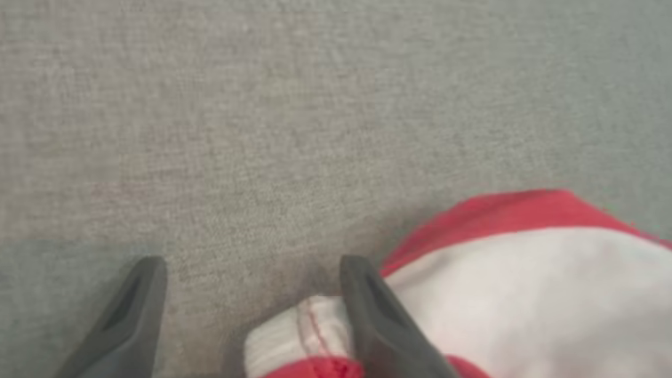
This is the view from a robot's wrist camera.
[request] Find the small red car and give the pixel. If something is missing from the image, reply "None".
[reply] None
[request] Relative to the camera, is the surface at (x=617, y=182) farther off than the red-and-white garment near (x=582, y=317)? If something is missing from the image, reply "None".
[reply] Yes
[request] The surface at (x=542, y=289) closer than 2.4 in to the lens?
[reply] No
